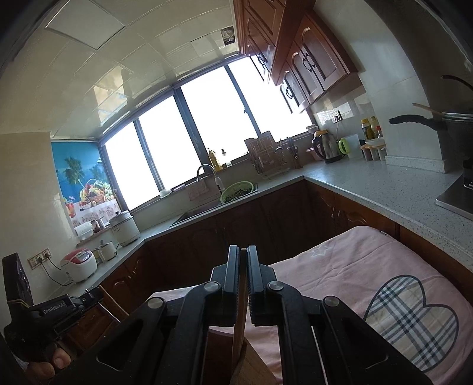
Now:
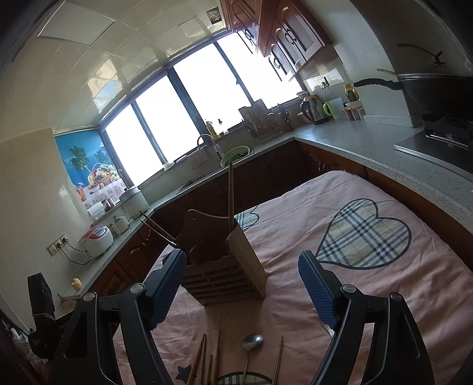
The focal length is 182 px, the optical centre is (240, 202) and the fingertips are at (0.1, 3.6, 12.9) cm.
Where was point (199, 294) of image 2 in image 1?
out of view
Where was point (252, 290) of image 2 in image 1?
out of view
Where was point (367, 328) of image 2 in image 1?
out of view
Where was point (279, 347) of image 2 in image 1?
out of view
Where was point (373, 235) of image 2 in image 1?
[420, 332]
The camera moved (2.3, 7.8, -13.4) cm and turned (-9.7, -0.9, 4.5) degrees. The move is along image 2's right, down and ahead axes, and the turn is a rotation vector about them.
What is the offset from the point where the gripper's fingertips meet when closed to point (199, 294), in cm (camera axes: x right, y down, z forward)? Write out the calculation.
In image 1: out of view, so can't triangulate
Depth by eye ~ 30.6 cm
Right of the camera ~ -7.6 cm
Down from the camera ~ 17.3 cm
Offset = (right, down, depth) - fingertips = (-7.6, 17.3, 30.6) - (0.1, 3.6, 12.9) = (-7.7, 13.7, 17.7) cm
Between the fingers? no
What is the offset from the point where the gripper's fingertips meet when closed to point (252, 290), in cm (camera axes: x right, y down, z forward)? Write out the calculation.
In image 1: out of view, so can't triangulate
Depth by eye ~ 27.5 cm
Right of the camera ~ 2.0 cm
Down from the camera ~ 14.4 cm
Offset = (right, down, depth) - fingertips = (2.0, 14.4, 27.5) - (0.1, 3.6, 12.9) = (1.9, 10.8, 14.6) cm
Between the fingers? no
